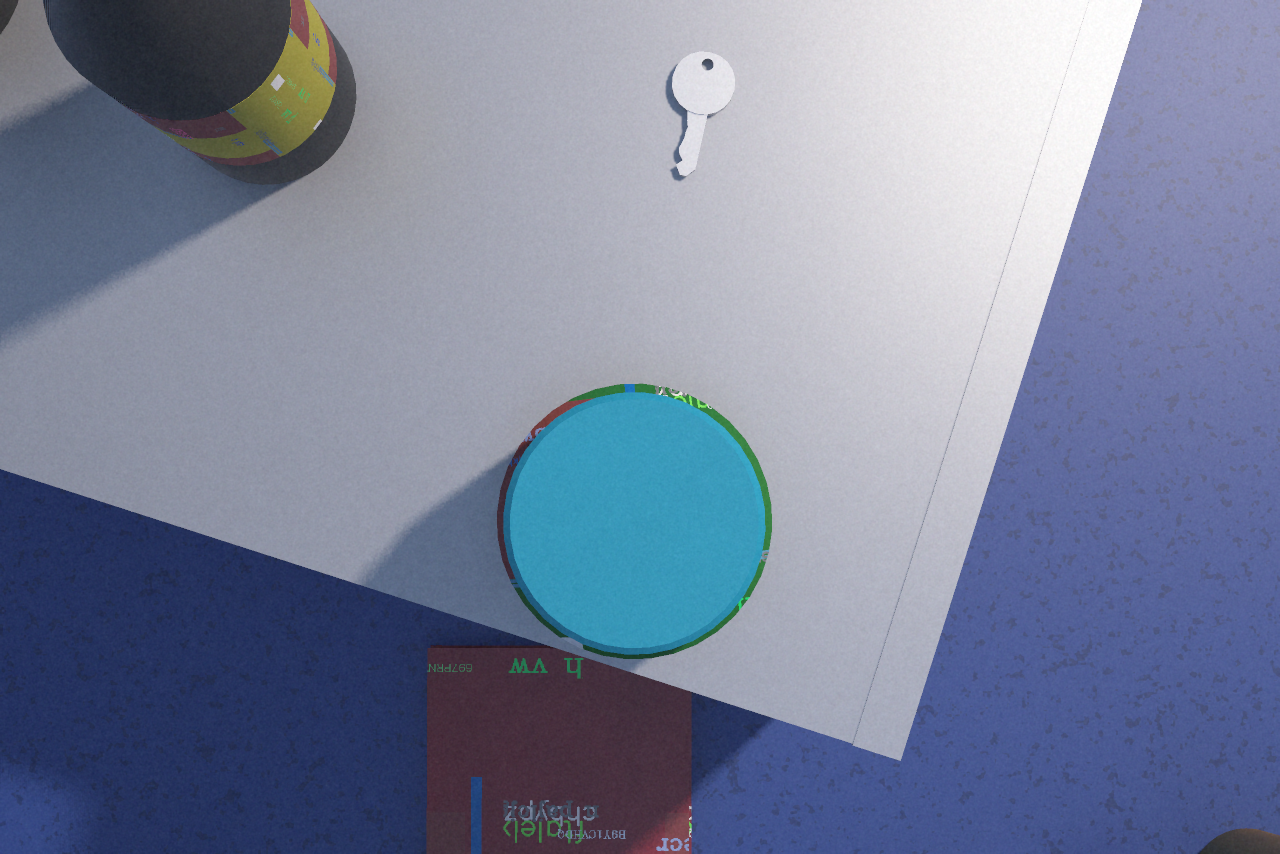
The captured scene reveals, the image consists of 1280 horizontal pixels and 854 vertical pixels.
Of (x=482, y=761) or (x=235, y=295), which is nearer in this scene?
(x=235, y=295)

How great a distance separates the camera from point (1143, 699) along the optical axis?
2.838 ft

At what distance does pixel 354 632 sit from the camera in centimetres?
86.6

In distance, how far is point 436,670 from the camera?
852 millimetres

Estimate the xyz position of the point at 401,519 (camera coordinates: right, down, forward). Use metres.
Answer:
(-0.079, 0.031, 0.611)

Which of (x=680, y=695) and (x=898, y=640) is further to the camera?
(x=680, y=695)

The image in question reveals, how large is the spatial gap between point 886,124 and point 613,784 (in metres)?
0.369

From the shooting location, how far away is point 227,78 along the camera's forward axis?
0.475 m

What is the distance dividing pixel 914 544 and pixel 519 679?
0.961 feet

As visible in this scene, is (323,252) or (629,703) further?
(629,703)

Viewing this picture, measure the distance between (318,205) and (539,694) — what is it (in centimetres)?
31.6

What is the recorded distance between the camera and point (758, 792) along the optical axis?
2.835ft

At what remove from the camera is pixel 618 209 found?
613 millimetres

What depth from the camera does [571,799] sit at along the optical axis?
2.792 ft

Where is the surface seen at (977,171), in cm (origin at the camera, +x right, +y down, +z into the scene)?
(11.2, -8.5, 61.3)

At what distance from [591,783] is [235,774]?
16.8 cm

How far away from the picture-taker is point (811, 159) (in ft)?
2.013
